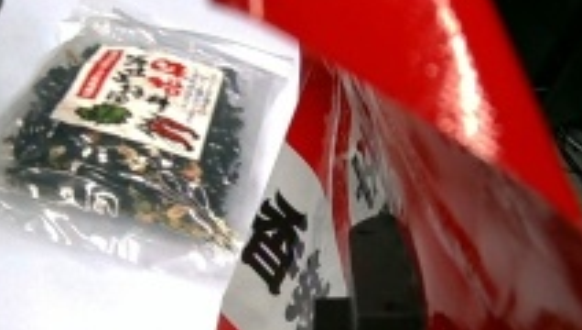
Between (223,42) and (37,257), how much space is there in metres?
0.273

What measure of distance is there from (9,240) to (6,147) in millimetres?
66

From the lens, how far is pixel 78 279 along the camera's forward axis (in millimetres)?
365

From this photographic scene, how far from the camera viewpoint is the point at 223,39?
568mm

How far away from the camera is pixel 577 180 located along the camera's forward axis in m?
1.747

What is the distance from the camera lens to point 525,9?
1537 mm

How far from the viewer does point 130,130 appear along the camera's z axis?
42.9 centimetres

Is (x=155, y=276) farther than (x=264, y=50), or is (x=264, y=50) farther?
(x=264, y=50)

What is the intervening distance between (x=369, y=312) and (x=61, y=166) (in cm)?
35.6

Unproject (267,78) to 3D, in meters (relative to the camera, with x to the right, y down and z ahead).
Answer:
(-0.019, -0.076, 0.548)

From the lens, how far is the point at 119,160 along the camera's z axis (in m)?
0.408

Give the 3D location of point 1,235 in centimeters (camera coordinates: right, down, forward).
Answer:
(-17.5, 4.3, 37.8)

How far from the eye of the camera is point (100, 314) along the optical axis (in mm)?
351

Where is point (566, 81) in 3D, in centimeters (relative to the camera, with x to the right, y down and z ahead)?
(76.0, -23.2, 160.2)

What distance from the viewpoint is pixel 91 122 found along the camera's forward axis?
425 mm

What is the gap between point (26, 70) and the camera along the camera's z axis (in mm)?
494

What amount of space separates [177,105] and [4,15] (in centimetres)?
18.7

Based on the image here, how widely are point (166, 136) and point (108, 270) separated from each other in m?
0.108

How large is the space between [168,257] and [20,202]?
0.314 ft
